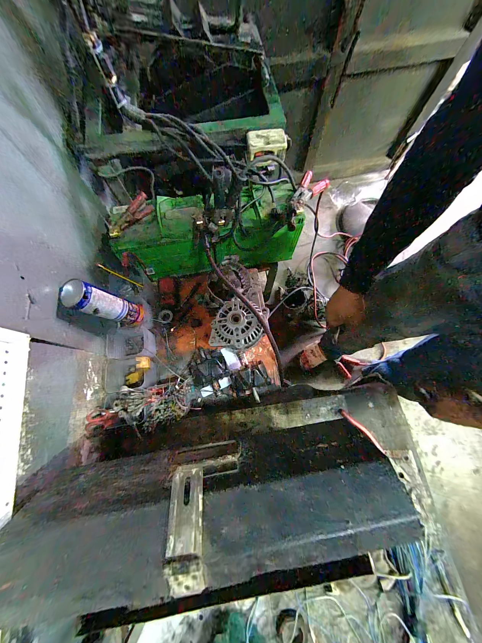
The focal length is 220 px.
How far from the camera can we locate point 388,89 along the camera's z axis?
3.420 feet

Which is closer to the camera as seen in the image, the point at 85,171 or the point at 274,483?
the point at 274,483

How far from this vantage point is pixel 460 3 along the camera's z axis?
0.831 m

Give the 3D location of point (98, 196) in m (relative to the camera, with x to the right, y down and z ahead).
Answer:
(-0.471, -0.413, 0.718)

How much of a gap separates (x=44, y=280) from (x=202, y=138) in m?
0.491

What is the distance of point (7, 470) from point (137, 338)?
42.0cm

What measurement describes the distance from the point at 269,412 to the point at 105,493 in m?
0.372

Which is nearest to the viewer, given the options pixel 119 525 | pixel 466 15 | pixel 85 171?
pixel 119 525

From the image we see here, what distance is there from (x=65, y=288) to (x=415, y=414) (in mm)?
1430

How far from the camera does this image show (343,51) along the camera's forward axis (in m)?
0.835

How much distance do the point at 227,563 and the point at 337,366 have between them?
1024mm

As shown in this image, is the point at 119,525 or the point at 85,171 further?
the point at 85,171

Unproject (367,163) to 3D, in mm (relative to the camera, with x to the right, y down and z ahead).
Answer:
(814, -1013, 1394)

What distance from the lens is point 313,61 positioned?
82.6 centimetres

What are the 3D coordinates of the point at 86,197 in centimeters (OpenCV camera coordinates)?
(-47.3, -38.0, 66.4)

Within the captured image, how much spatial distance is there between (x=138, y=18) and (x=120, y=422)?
40.91 inches

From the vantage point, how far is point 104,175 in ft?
2.003

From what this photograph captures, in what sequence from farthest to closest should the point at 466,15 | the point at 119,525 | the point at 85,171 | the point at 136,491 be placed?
the point at 466,15 → the point at 85,171 → the point at 136,491 → the point at 119,525

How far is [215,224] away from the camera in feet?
2.106

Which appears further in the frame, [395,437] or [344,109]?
[344,109]

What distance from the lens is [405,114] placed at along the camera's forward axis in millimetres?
1165

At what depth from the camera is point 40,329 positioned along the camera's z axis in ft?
1.387

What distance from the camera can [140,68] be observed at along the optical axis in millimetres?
709
